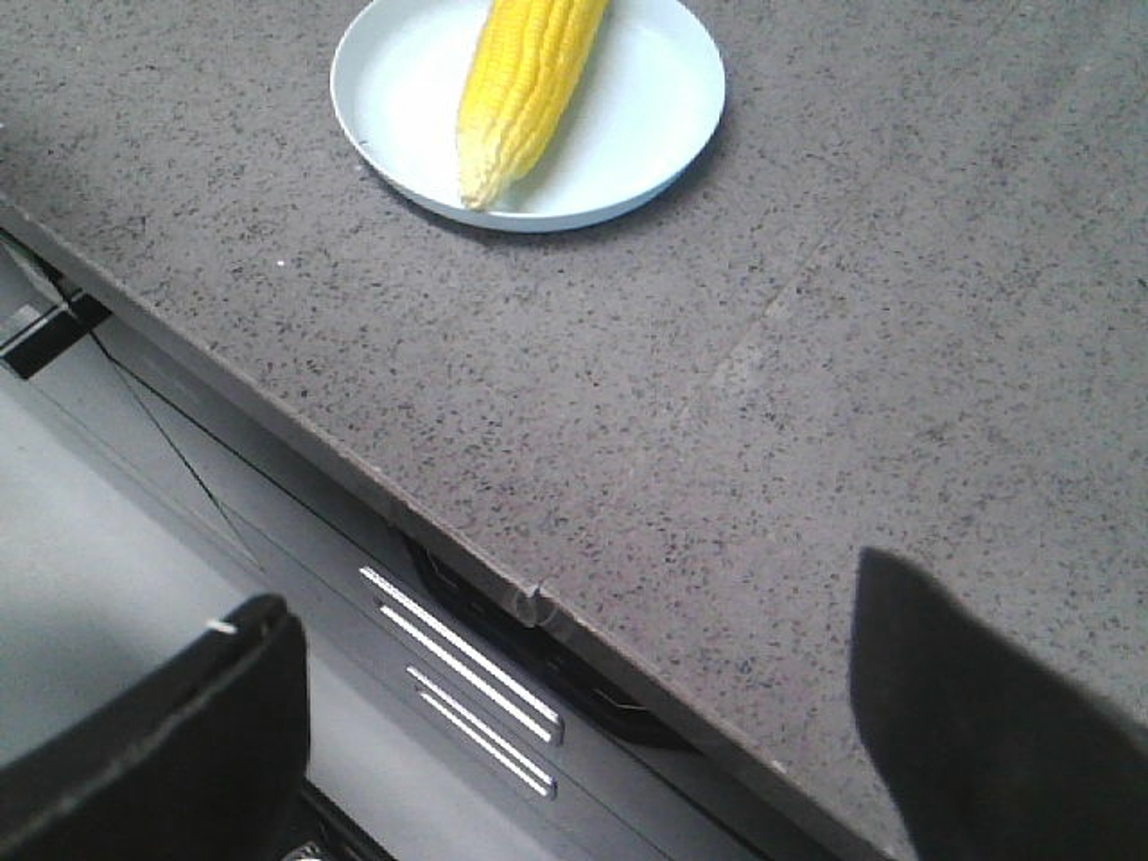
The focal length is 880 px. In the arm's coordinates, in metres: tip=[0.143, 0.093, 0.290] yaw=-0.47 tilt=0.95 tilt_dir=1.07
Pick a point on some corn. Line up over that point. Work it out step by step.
Corn: pixel (522, 81)
Going straight down, the gripper lands at: (572, 851)
Gap right in the image: about -0.018 m
Gap up in the image: about 0.287 m
Image right, in the arm's axes = (cos(yaw), sin(yaw)) = (cos(-0.47), sin(-0.47)) = (0.892, -0.453)
Image up, in the arm's axes = (-sin(yaw), cos(yaw)) = (0.453, 0.892)
Move = gap right * image right + gap up * image up = -0.018 * (0.892, -0.453) + 0.287 * (0.453, 0.892) = (0.114, 0.264) m
New position = tip + move = (0.143, 0.093) + (0.114, 0.264) = (0.257, 0.357) m
Length of the move = sqrt(0.114^2 + 0.264^2) = 0.288 m
Lined up before the move (within 0.02 m)? 0.288 >= 0.02, so no
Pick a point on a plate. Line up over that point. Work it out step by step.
Plate: pixel (655, 108)
Going straight down, the gripper lands at: (572, 851)
Gap right in the image: about 0.044 m
Gap up in the image: about 0.323 m
Image right, in the arm's axes = (cos(yaw), sin(yaw)) = (cos(-0.47), sin(-0.47)) = (0.892, -0.453)
Image up, in the arm's axes = (-sin(yaw), cos(yaw)) = (0.453, 0.892)
Move = gap right * image right + gap up * image up = 0.044 * (0.892, -0.453) + 0.323 * (0.453, 0.892) = (0.186, 0.268) m
New position = tip + move = (0.143, 0.093) + (0.186, 0.268) = (0.329, 0.361) m
Length of the move = sqrt(0.186^2 + 0.268^2) = 0.326 m
Lined up before the move (within 0.02 m)? 0.326 >= 0.02, so no
